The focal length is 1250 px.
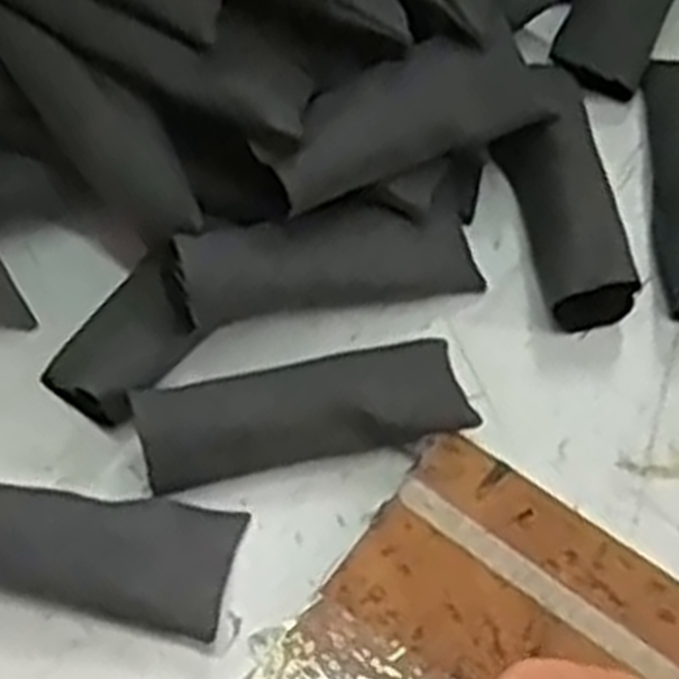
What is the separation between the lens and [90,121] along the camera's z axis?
39.7 cm

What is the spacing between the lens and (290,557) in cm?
39.5

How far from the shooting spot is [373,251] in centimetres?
42.3

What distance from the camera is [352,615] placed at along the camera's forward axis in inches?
14.72

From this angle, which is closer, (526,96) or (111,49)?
(111,49)

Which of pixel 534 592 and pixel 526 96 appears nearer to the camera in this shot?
pixel 534 592

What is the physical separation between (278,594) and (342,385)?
0.228 feet

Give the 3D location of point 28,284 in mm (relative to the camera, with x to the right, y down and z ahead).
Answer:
(-107, -18, 443)

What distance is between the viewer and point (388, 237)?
0.424 metres

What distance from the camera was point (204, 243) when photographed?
0.395 m

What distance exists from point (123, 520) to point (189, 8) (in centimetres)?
15.3

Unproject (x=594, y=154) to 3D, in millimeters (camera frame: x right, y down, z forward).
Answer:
(89, -64, 441)

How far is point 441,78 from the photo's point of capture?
1.346ft

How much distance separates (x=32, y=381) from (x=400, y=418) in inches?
5.00

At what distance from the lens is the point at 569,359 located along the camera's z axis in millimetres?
422

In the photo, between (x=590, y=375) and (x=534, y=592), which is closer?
(x=534, y=592)

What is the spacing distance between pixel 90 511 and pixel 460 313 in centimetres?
14.1

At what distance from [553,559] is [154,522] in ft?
0.409

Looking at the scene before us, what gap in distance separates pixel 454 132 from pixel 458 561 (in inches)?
5.49

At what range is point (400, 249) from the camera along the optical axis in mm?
427

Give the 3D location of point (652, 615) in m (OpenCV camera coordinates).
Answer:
(0.096, 0.084, 0.370)
